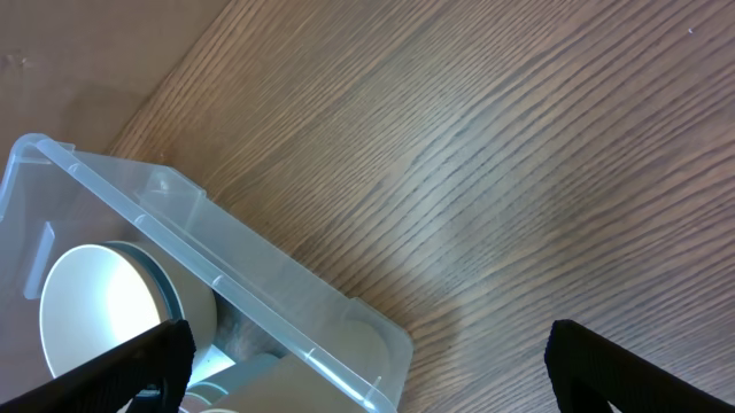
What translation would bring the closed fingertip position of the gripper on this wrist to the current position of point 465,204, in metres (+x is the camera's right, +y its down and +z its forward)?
(0.087, -0.035, 0.223)

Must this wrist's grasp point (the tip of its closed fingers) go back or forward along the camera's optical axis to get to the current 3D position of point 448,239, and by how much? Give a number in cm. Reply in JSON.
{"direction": "forward", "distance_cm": 23.0}

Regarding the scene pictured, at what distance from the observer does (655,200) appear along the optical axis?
0.271m

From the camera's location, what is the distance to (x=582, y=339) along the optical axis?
8.0 cm

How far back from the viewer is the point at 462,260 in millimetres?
322

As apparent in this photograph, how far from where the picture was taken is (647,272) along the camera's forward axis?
0.275 metres

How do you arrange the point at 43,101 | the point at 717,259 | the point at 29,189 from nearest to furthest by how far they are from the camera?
the point at 717,259, the point at 29,189, the point at 43,101

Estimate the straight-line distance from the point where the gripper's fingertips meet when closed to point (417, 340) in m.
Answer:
0.264

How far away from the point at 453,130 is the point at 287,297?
0.210 meters

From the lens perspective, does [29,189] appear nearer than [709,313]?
No

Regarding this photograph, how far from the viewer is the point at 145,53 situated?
386 mm

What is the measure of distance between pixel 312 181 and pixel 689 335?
32.6 centimetres

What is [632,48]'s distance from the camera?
0.271m

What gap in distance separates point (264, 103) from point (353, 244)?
0.170 m

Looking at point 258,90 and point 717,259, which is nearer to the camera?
point 717,259

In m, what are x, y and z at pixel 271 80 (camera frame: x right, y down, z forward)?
(-0.094, -0.126, 0.377)

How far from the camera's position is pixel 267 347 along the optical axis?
396mm

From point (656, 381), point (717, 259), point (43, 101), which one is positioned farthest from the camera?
point (43, 101)

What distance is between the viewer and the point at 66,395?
0.198 ft

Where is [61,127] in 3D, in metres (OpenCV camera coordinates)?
(-0.331, -0.084, 0.403)

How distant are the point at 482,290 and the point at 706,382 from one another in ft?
0.536

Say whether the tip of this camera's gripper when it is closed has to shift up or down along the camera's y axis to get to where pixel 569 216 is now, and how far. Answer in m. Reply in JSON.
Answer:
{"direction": "up", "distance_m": 0.026}

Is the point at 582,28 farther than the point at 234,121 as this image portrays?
No

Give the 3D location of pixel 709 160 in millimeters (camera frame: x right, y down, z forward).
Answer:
(242, -32, 259)

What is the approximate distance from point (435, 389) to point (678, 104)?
29.6 cm

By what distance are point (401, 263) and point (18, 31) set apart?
0.370 metres

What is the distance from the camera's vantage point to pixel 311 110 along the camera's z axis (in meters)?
0.363
